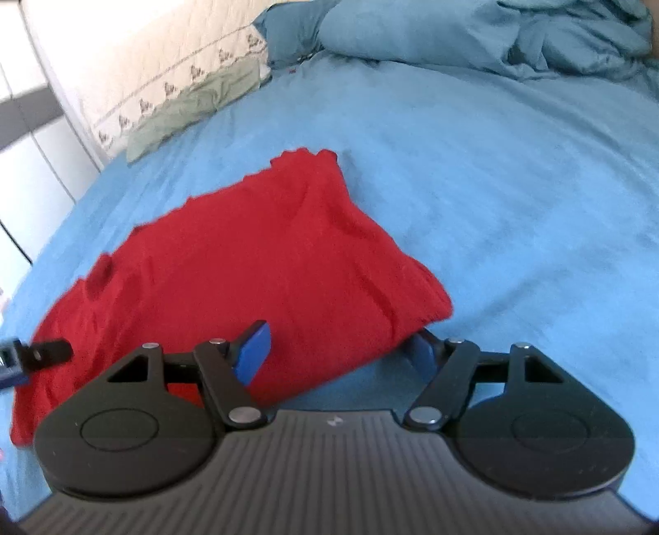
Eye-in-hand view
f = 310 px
Q: I want to know how far pixel <316, 219> is from the camera. Measure in cm. Leave out the unit.
A: 16.9
Q: In this photo, does pixel <532, 55> lie less than 50 centimeters from the point the shot was taken from? Reply YES or NO.
A: YES.
Q: Find the distance between pixel <396, 70> and the camera. Measure in cm. Leave out the unit.
A: 42.9
Q: Depth to pixel <402, 206>, please. Measure in cm. Leave out the unit.
A: 19.1
